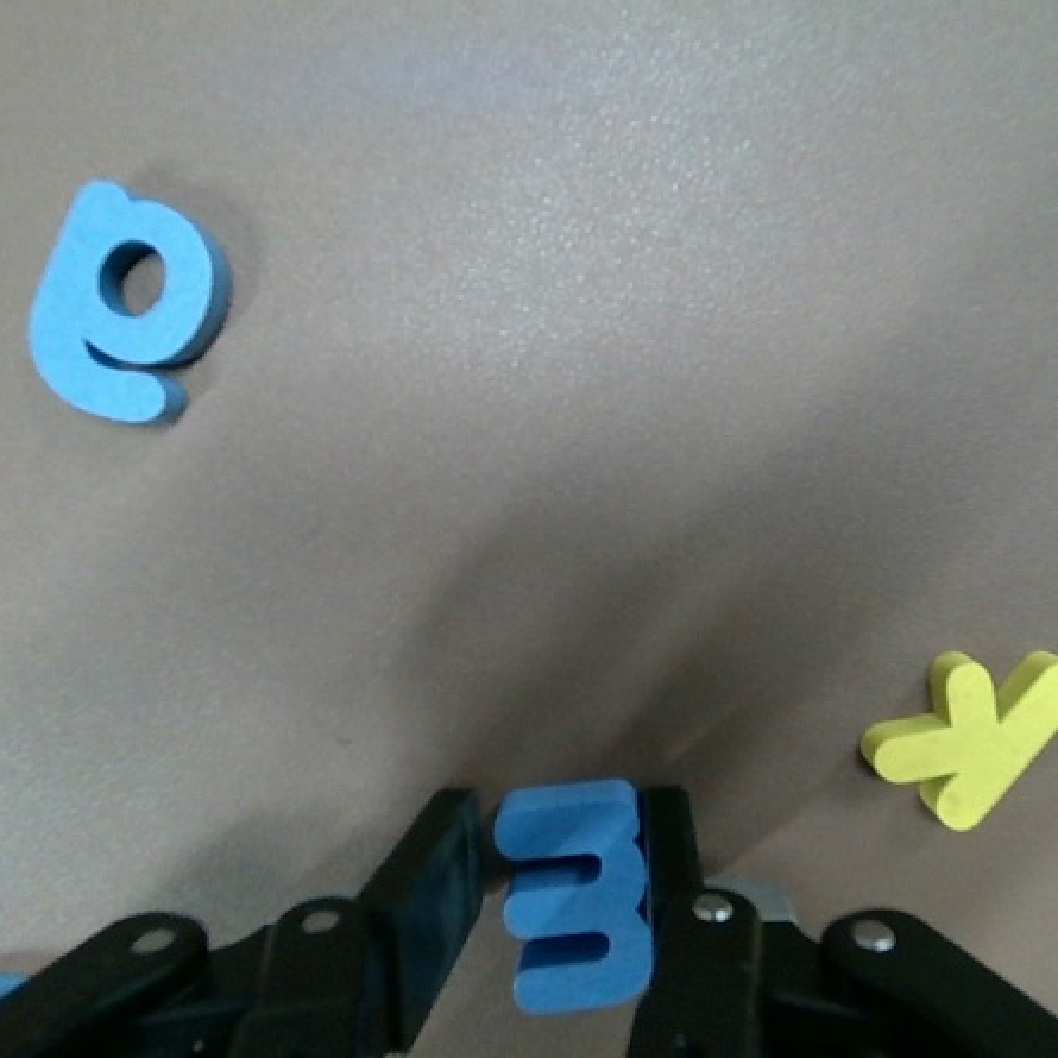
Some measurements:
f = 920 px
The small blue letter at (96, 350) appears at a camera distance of 13.8 cm.
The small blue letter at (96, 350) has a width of 2.4 cm.
